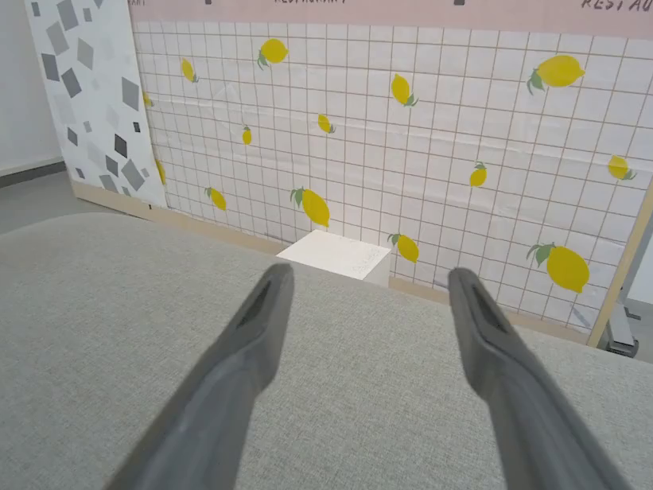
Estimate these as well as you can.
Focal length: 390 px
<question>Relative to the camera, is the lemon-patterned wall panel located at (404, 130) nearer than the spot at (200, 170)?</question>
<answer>yes</answer>
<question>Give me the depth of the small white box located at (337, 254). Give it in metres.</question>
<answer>Roughly 0.906 metres from the viewpoint.</answer>
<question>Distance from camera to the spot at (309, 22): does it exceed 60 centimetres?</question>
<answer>yes</answer>
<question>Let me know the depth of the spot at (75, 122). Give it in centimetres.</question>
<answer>It's roughly 135.4 centimetres from the lens.</answer>
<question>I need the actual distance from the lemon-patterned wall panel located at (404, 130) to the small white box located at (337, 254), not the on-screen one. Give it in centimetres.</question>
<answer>Approximately 31.3 centimetres.</answer>
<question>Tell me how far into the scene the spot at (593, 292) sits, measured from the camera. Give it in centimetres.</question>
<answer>Estimated at 71.9 centimetres.</answer>
